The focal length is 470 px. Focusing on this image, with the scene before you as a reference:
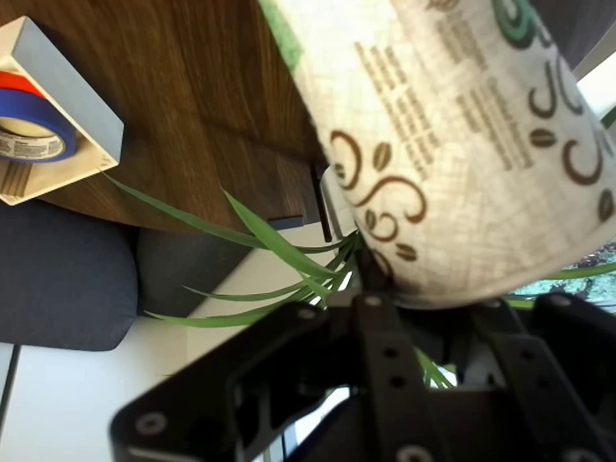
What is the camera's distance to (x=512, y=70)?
11.6cm

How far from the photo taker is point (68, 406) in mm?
1538

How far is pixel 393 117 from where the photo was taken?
0.123 metres

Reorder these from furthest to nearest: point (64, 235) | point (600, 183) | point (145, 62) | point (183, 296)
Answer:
1. point (183, 296)
2. point (64, 235)
3. point (145, 62)
4. point (600, 183)

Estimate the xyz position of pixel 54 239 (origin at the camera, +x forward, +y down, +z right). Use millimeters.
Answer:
(1424, 25, -777)

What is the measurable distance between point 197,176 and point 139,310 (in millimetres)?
1326

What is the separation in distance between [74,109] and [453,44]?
0.397 metres

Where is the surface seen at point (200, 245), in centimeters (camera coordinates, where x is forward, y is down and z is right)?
(148.5, 4.6, -34.2)

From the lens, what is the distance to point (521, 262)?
0.120 m

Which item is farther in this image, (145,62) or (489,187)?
(145,62)

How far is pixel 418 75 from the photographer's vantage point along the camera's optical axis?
0.118m

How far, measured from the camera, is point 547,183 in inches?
4.57

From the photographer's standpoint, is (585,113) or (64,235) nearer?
(585,113)

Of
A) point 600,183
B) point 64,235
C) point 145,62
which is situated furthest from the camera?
point 64,235

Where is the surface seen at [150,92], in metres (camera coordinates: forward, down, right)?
(0.474, -0.141, -0.160)

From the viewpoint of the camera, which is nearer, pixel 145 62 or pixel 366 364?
pixel 366 364

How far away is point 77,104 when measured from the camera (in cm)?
42.7

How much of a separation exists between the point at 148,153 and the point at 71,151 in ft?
0.283

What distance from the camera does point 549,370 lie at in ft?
0.301

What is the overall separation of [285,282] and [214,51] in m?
1.149

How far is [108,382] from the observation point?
1633mm

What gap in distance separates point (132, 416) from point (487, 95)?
105mm

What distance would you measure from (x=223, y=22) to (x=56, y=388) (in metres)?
1.511
